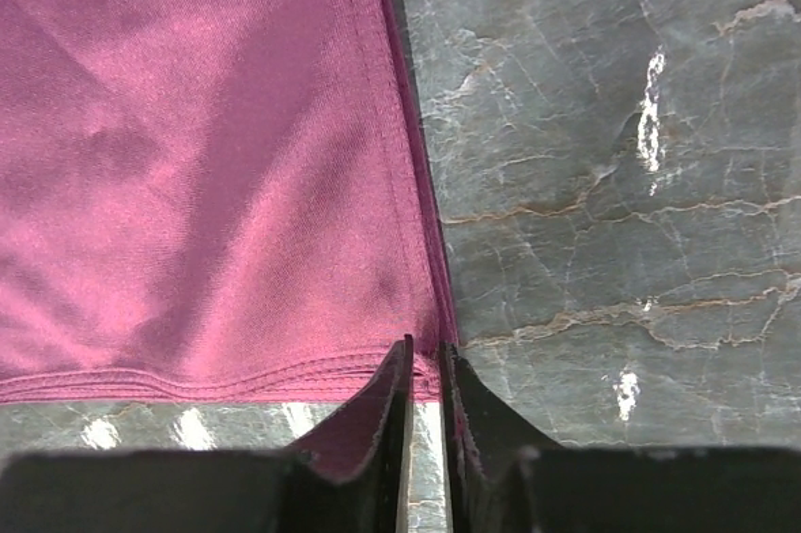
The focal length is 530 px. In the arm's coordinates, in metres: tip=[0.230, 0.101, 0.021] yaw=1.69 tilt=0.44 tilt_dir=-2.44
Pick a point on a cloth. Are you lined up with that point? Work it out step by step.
Cloth: at (222, 237)
Spot straight below the gripper: (432, 337)
Offset right in the picture ≈ -0.063 m
Offset up in the picture ≈ 0.026 m
Picture right, in the arm's axes = (cos(yaw), sin(yaw)) = (cos(1.69), sin(1.69)) = (-0.119, 0.993)
Picture up, in the arm's axes = (-sin(yaw), cos(yaw)) = (-0.993, -0.119)
Move = offset right · picture right + offset up · picture up = -0.063 · (-0.119, 0.993) + 0.026 · (-0.993, -0.119) = (-0.018, -0.066) m
New position = tip + move = (0.230, 0.101) + (-0.018, -0.066) = (0.212, 0.035) m
Length of the move = √((-0.018)² + (-0.066)²) = 0.068 m
Lined up (within 0.02 m)? 0.068 ≥ 0.02, so no
